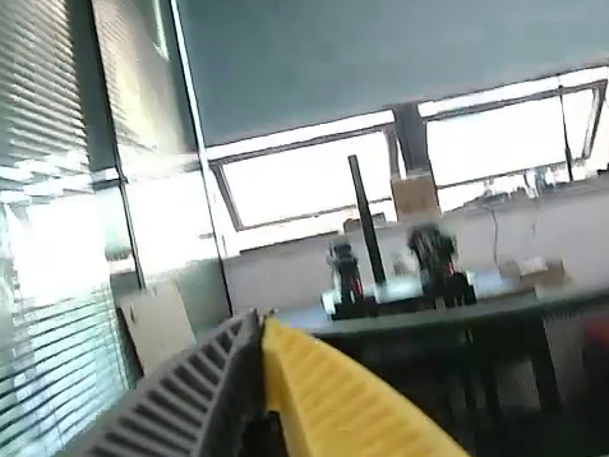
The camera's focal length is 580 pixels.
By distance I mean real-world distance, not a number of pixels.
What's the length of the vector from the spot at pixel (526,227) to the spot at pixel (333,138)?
2.6 feet
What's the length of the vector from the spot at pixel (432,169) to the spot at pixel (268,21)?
2.8 feet
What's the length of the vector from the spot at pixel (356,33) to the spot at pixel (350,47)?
0.2 feet
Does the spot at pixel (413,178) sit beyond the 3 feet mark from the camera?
Yes
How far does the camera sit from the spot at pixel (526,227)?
7.1 feet
